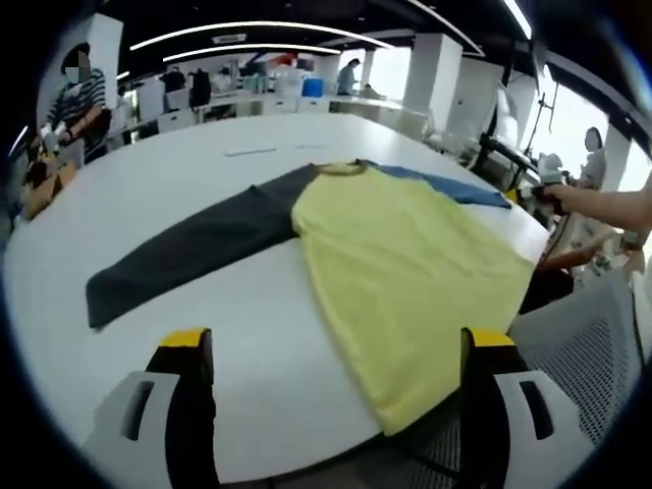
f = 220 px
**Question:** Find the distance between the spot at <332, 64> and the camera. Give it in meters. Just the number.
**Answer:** 4.619

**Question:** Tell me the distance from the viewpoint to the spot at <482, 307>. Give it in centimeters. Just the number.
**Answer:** 20.7

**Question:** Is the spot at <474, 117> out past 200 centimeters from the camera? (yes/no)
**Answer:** Yes

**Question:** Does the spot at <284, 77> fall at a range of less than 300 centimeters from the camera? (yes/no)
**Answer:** Yes

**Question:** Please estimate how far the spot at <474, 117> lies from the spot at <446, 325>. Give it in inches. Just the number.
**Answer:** 184.9

